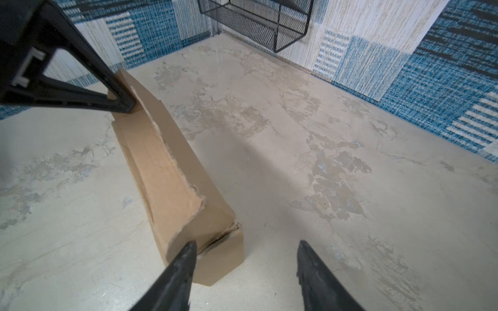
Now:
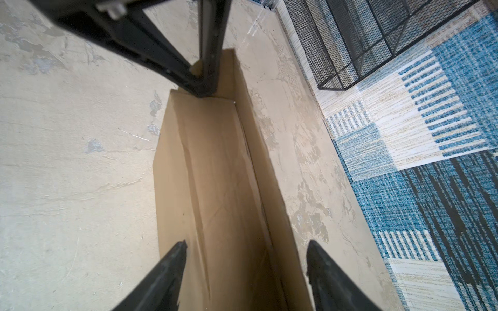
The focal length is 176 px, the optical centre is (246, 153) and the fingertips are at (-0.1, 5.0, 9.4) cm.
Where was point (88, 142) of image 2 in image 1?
[122, 201]
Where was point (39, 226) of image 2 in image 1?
[111, 265]
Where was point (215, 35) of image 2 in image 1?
[90, 65]
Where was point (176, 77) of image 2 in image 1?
[100, 106]
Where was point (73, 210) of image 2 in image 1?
[127, 247]
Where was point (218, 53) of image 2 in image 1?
[108, 76]
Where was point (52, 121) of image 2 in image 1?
[98, 200]
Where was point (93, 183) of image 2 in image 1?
[133, 224]
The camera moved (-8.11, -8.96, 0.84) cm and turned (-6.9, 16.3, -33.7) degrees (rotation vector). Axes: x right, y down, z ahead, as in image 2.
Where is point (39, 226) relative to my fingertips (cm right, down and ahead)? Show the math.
In image 1: (111, 265)
Lens distortion: small
Without the rotation = (111, 265) rotated by (6.9, -16.3, 33.7) degrees = (-37, 136)
Parallax in y = 136 - 226 = -90 px
Pixels from centre = 136 - 153 = -17 px
Depth = (focal length × move down - pixels from centre × move ahead) / parallax = (176 × (-8.96) - (-17) × 0.84) / (-90) = (-1576.96 - (-14.28)) / (-90) = -1562.68 / (-90) = 17.4 cm
Right of the camera ≈ -20.6 cm
Down from the camera ≈ 6.8 cm
From the fingertips = (right, down, depth) - fingertips = (-20.6, 6.8, 17.4) - (-0.1, 5.0, 9.4) = (-20.5, 1.8, 8.0) cm
Between the fingers? no
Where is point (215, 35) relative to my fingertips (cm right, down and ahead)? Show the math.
In image 1: (90, 65)
Lens distortion: small
Without the rotation = (90, 65) rotated by (6.9, -16.3, 33.7) degrees = (76, -128)
Parallax in y = -128 - 35 = -163 px
Pixels from centre = -128 - 153 = -281 px
Depth = (focal length × move down - pixels from centre × move ahead) / parallax = (176 × (-8.96) - (-281) × 0.84) / (-163) = (-1576.96 - (-236.04)) / (-163) = -1340.92 / (-163) = 8.2 cm
Right of the camera ≈ -1.5 cm
Down from the camera ≈ -5.2 cm
From the fingertips = (right, down, depth) - fingertips = (-1.5, -5.2, 8.2) - (-0.1, 5.0, 9.4) = (-1.4, -10.2, -1.2) cm
Between the fingers? no
